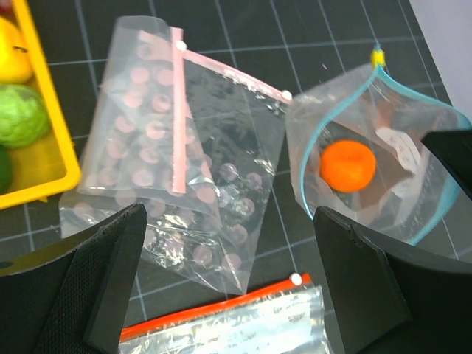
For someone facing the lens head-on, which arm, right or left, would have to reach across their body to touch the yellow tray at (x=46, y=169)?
left
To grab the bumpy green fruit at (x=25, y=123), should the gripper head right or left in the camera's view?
left
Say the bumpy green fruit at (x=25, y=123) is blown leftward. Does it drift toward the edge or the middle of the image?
the edge
